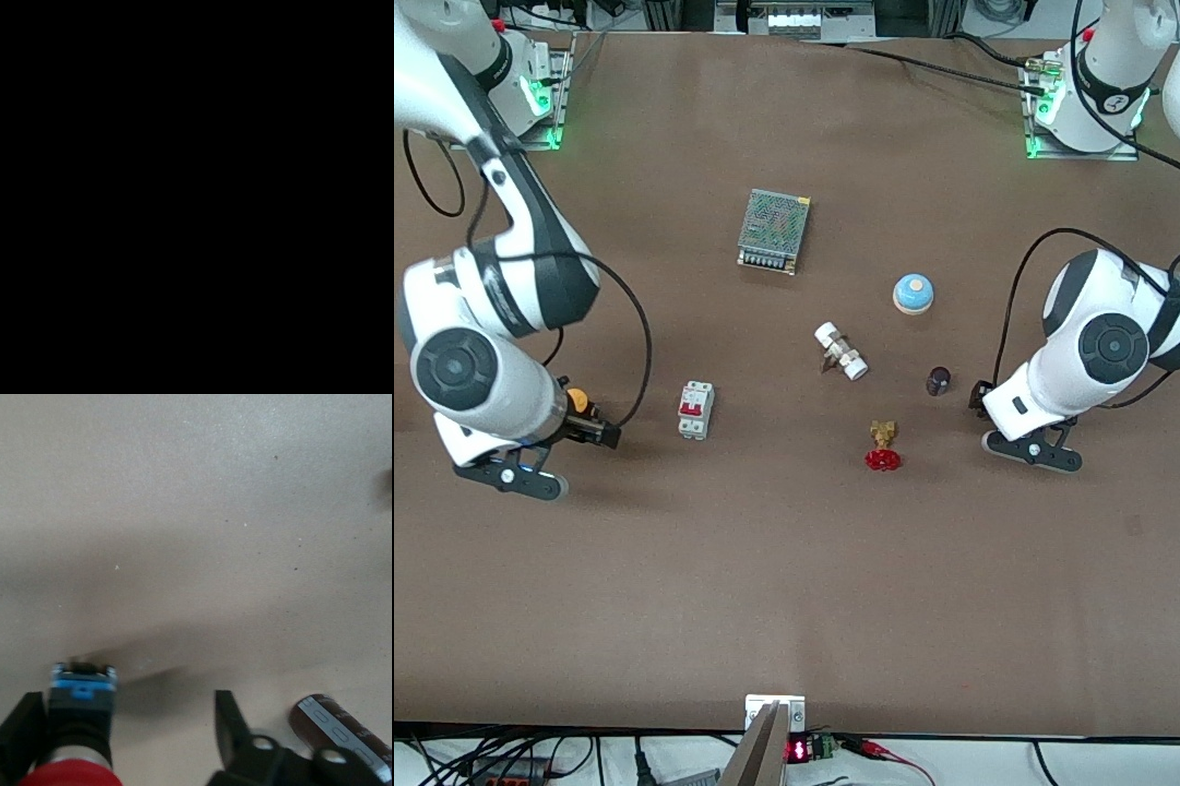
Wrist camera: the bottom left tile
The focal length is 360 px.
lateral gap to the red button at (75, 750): Left 1.8 centimeters.
